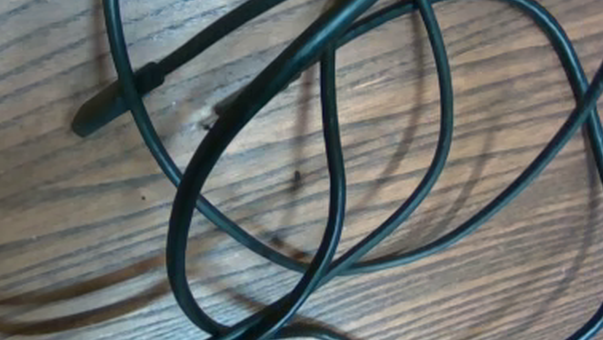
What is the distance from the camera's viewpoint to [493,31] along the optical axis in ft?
0.652

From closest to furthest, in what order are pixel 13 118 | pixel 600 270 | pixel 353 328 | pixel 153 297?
pixel 13 118 → pixel 153 297 → pixel 353 328 → pixel 600 270

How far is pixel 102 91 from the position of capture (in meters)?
0.156

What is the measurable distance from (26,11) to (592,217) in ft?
0.742

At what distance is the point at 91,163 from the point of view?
159 millimetres

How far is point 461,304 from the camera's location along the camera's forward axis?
8.49 inches

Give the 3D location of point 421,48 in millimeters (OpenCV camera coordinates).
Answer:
(41, -42, 191)

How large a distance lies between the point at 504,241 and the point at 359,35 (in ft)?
0.334

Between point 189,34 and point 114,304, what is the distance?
0.305ft

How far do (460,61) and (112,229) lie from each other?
0.443 feet

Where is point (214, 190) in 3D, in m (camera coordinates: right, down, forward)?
(-0.030, 0.007, 0.174)

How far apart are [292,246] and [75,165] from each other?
0.080 metres

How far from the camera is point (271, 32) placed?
0.172 m

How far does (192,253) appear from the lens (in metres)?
0.175

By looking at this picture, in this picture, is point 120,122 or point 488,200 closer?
point 120,122

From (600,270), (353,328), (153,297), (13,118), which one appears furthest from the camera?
(600,270)

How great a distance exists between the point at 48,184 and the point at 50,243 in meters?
0.020

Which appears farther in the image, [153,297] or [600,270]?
[600,270]

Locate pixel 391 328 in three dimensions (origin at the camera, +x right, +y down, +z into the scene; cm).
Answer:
(3.5, 6.2, 20.7)

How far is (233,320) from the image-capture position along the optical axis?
0.604ft

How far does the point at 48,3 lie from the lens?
148mm

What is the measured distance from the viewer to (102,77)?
0.156 meters
